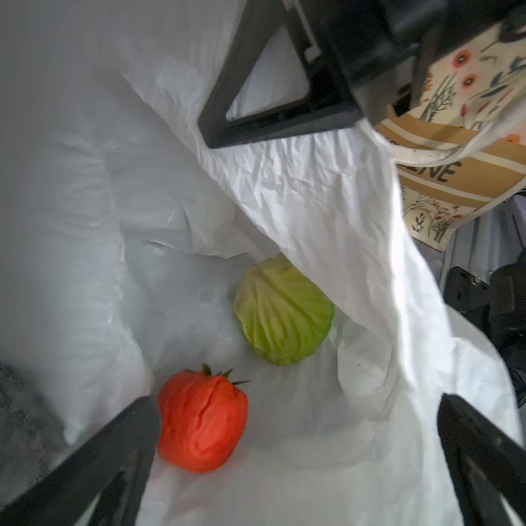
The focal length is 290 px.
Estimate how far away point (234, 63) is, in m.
0.124
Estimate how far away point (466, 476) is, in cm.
8.3
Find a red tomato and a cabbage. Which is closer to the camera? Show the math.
Red tomato: at (201, 402), depth ≈ 20.4 cm
Cabbage: at (283, 309), depth ≈ 25.9 cm
Depths: 20.4 < 25.9
Closer: red tomato
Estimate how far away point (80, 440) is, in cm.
24.2
